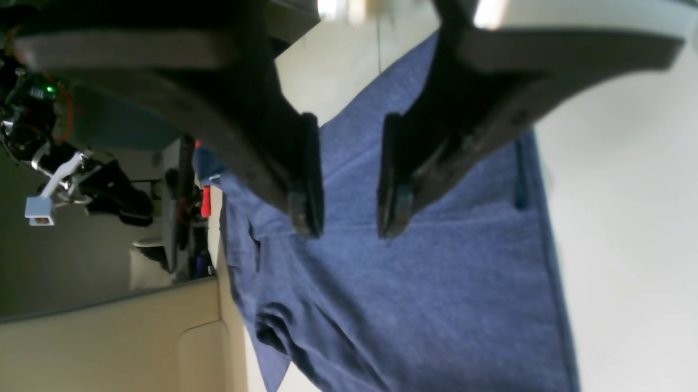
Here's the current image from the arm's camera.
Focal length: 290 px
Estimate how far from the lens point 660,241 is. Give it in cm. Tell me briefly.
14.2 centimeters, roughly.
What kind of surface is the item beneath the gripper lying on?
It is lying on a smooth, pale, off-white surface.
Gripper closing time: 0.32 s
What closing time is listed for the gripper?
The listed gripper closing time is 0.32 s.
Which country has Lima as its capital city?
Lima is the capital of Peru.
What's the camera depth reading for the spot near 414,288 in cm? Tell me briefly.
25.7 centimeters or so.
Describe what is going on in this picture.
A dark two-fingered gripper hovers above a piece of blue cloth that is partly folded and wrinkled. The cloth lies on a pale surface, and dark robotic-looking equipment with cables can be seen off to the left.
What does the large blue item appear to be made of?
Soft fabric
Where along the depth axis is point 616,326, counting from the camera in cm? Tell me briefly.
I'd say 15.6 centimeters.
